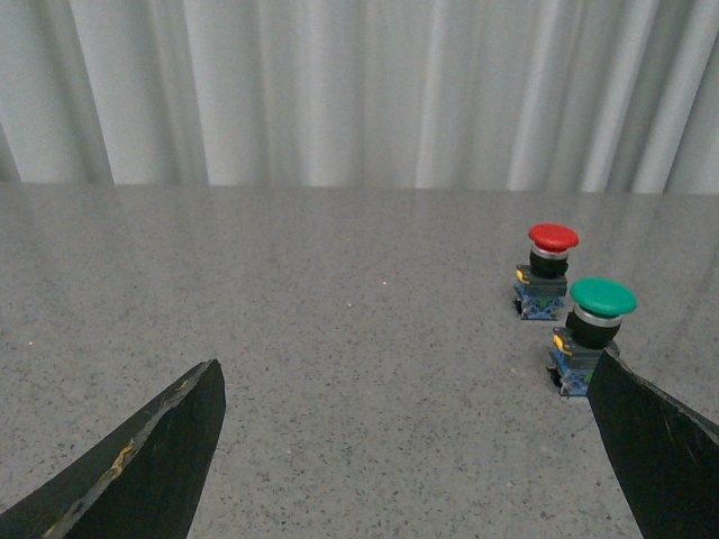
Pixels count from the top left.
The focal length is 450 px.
**Can the hand, opened 3 in, get around the red button located at column 555, row 238? Yes or no?**
yes

**The green-capped button located at column 604, row 298 or the red button located at column 555, row 238, which one's closer?**
the green-capped button

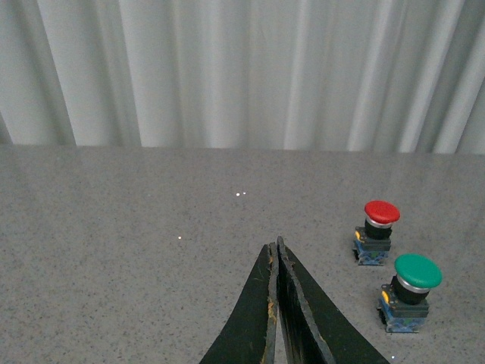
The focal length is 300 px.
**The green-capped button located at column 414, row 268 or the red button located at column 383, row 212, which one's closer?**
the green-capped button

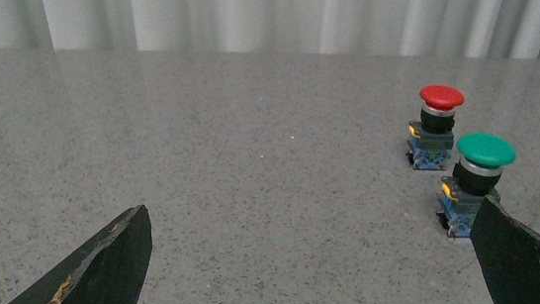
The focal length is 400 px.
**The red button located at column 440, row 96 or the green-capped button located at column 489, row 151, which one's closer?**
the green-capped button

